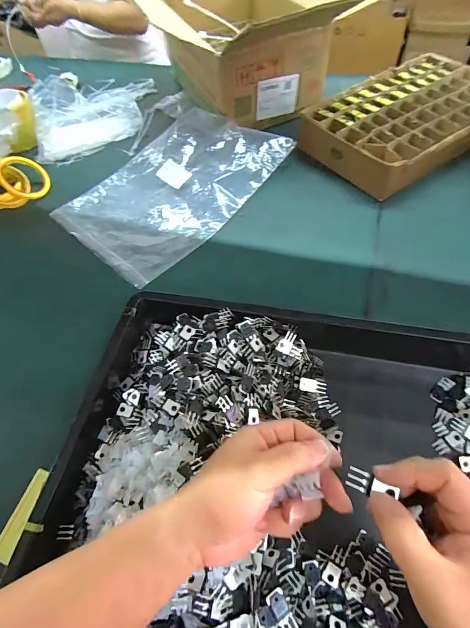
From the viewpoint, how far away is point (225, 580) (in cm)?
30.8

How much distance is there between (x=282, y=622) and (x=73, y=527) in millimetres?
233

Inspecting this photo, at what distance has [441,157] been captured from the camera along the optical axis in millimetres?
615

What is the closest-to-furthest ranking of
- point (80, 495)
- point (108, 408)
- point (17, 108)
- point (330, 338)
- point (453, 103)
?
point (80, 495) → point (108, 408) → point (330, 338) → point (453, 103) → point (17, 108)

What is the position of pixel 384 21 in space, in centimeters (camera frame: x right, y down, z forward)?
(89.7, -175.5, 202.1)

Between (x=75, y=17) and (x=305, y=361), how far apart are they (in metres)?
1.337

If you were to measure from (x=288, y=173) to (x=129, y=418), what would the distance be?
0.541m

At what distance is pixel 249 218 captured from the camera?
25.24 inches

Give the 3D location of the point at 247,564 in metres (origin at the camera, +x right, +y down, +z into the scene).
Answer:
(0.012, 0.236, 0.316)

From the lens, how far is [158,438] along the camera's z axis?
0.367 meters

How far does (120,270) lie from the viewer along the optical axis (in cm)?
58.8

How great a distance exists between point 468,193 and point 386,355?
1.355ft

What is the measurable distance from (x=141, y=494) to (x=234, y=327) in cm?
21.4

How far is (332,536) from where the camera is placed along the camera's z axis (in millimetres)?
360

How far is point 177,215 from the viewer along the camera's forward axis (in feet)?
2.167

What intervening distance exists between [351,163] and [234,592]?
0.669 metres

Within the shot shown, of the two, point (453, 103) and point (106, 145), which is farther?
point (106, 145)

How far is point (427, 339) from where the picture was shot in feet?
1.556

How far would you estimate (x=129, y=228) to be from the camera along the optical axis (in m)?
0.656

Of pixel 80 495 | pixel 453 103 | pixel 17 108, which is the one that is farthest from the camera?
pixel 17 108

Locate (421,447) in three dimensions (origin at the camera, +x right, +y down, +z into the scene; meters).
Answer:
(0.224, 0.160, 0.404)

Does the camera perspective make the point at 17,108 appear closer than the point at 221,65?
No

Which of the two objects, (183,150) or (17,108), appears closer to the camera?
(183,150)
